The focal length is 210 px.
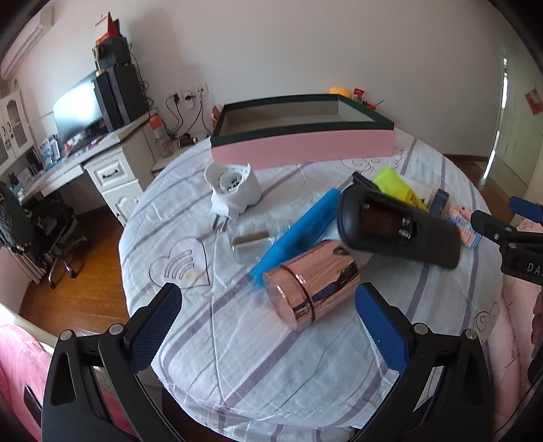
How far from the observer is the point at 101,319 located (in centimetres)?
85.5

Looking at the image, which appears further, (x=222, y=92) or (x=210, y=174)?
(x=222, y=92)

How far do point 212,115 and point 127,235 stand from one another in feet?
3.709

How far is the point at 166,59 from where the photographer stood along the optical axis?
90.4cm

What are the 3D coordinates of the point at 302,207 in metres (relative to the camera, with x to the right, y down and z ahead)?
(0.038, -0.017, 0.223)

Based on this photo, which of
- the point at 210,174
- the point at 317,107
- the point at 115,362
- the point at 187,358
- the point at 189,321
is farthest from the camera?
the point at 317,107

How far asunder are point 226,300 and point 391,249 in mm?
128

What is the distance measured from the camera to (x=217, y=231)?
211 millimetres

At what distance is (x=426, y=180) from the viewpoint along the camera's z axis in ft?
0.760

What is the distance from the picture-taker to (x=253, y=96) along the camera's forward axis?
1184mm

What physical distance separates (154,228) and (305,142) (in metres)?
0.228

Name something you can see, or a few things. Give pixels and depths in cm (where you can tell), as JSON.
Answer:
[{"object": "monitor", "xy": [78, 109]}, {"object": "pink box", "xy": [301, 149], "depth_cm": 27.8}, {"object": "blue marker", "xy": [297, 235], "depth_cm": 16.1}, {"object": "rose-gold canister", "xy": [310, 284], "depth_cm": 11.7}, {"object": "white plug", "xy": [234, 191], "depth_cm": 20.3}, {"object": "white striped cloth", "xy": [271, 356], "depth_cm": 11.9}]

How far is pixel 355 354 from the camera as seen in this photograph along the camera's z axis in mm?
111

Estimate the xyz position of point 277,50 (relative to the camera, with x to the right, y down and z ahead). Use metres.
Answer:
(0.067, -1.082, 0.978)

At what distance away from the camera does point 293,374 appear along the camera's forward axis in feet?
0.356

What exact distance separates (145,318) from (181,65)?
1.453m

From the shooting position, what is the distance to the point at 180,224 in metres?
0.226

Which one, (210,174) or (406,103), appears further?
(406,103)
